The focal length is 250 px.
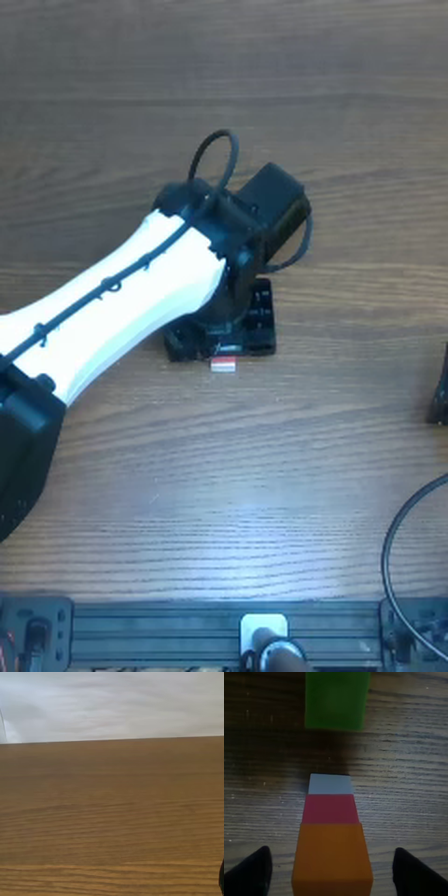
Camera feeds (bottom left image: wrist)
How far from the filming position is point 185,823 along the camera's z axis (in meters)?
0.371

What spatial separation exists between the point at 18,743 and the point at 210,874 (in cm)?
51.9

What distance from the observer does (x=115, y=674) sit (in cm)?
55.4

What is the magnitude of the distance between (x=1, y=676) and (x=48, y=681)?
102 millimetres

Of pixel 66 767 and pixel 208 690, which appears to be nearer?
pixel 66 767

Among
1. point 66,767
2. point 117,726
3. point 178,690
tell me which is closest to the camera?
point 66,767

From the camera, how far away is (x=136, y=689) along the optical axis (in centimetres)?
57.3

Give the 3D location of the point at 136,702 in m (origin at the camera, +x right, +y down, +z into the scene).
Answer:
(0.056, -0.187, 0.589)

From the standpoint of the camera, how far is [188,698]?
23.23 inches

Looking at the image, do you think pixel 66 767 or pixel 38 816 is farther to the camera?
pixel 66 767

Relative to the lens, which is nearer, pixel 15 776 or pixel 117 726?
pixel 15 776

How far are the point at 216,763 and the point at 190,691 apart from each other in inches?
7.02

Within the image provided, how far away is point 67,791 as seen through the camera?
447mm

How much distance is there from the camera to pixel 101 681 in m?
0.560

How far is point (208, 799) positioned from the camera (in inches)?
16.53

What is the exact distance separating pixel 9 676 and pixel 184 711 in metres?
0.405

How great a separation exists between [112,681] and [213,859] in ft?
1.379

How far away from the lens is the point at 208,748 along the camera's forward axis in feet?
1.913

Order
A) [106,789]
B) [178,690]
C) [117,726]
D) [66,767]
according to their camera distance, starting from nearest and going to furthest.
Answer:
[106,789] < [66,767] < [178,690] < [117,726]

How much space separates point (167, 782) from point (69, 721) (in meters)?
0.287

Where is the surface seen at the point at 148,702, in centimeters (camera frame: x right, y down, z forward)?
(8.3, -18.7, 59.0)

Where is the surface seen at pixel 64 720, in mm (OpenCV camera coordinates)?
(-116, -153, 604)

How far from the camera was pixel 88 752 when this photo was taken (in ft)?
1.884
